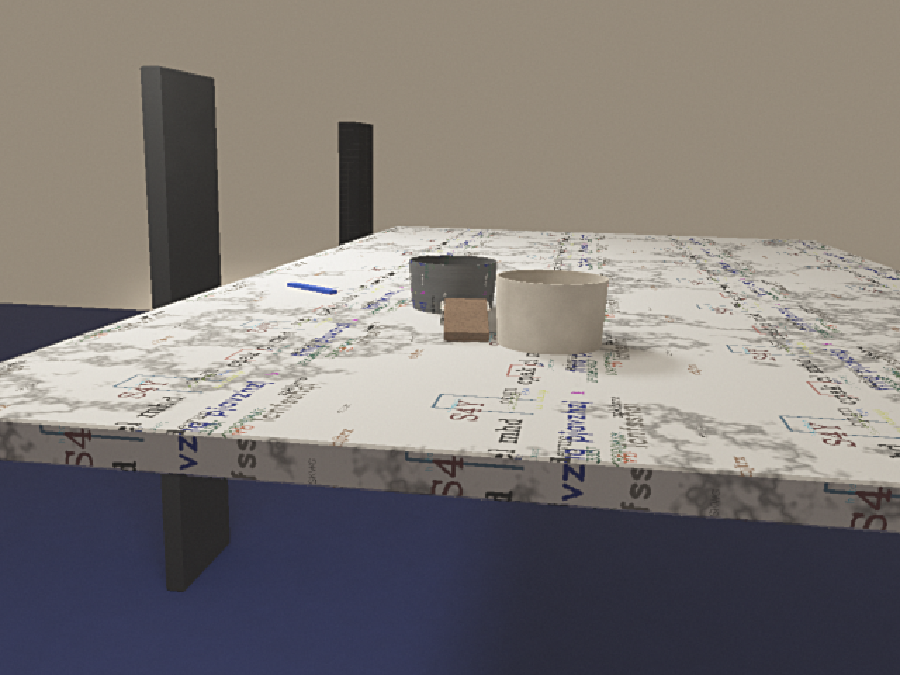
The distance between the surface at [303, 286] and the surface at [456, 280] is 25.8 centimeters.
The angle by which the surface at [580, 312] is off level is 87 degrees.
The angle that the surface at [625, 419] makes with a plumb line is 90 degrees.
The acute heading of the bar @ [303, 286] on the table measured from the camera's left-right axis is 42 degrees.
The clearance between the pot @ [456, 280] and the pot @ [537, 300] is 10.6 centimeters.
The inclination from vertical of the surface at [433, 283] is 4 degrees.
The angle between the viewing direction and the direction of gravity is 78 degrees.
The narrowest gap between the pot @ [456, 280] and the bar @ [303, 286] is 12.2 centimeters.
